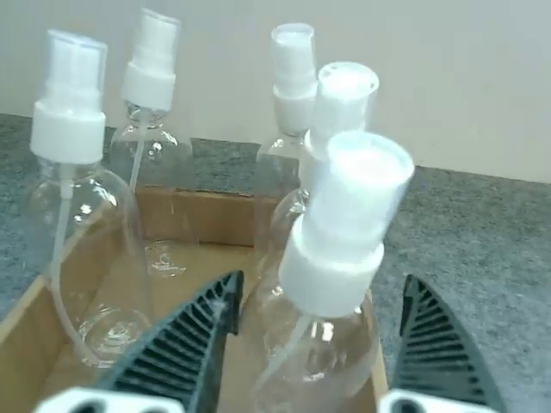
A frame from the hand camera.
Pixel [159, 290] appears at a camera distance of 0.229 m.
Taking pixel [22, 239] as the reference, pixel [208, 46] is farther away by 0.100 m.
As far as I can tell, pixel [237, 101] is 0.382 m from the camera.
The real-world distance between pixel [159, 290] and pixel [383, 318] is approximately 0.132 m.
